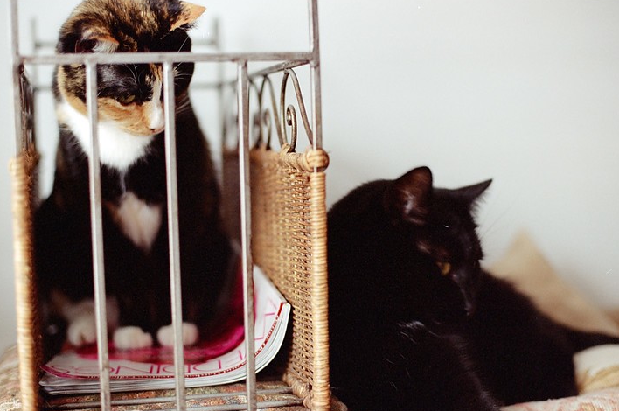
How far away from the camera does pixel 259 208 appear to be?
122 centimetres

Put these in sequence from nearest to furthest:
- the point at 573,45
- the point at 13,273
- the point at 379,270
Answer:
the point at 379,270, the point at 13,273, the point at 573,45

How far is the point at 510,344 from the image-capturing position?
1.14m

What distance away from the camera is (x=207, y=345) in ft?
3.33

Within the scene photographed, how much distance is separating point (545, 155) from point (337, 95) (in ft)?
1.95

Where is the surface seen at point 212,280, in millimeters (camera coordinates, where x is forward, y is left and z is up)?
(1128, 186, -144)

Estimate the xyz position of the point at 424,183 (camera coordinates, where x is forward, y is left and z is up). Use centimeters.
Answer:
(89, -17, 3)

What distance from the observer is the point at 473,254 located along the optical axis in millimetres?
1020

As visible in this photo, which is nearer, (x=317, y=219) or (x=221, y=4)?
(x=317, y=219)

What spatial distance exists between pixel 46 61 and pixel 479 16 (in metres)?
1.13

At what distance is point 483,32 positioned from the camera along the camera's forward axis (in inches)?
58.7

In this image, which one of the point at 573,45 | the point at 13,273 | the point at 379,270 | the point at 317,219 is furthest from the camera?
the point at 573,45

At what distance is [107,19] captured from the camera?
0.89m

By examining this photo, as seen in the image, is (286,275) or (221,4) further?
(221,4)

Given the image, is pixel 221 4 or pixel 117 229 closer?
pixel 117 229

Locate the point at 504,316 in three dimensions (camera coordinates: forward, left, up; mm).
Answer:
(1183, -391, -222)

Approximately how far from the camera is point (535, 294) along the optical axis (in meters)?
1.43

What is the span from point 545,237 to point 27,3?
1.39 m

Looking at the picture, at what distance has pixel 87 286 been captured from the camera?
42.0 inches

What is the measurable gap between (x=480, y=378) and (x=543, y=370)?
0.18 meters

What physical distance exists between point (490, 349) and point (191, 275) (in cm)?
58

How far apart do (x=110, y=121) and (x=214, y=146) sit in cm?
48

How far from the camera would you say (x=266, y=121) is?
1244mm
